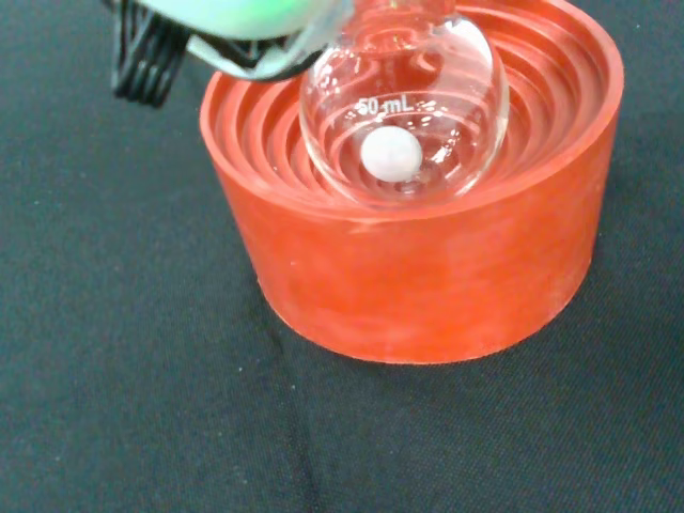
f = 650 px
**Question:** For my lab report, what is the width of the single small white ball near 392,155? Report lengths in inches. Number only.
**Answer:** 0.5

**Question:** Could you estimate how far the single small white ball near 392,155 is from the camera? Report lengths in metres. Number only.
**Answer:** 0.141

